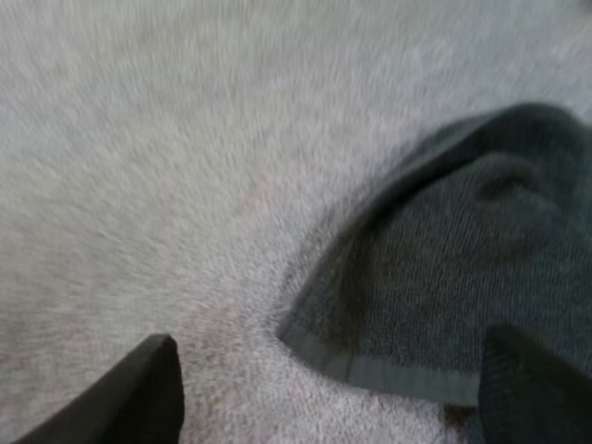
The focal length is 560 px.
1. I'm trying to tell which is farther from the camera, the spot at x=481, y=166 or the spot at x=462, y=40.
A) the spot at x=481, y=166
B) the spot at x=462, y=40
B
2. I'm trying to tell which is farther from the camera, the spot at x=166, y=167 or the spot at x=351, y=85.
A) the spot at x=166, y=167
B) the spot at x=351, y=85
B
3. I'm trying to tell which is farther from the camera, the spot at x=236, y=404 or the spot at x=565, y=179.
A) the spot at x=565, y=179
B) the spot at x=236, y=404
A
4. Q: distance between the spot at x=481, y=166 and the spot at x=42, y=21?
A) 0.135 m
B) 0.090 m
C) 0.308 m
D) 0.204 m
D
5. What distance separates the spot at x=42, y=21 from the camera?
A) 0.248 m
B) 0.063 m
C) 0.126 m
A
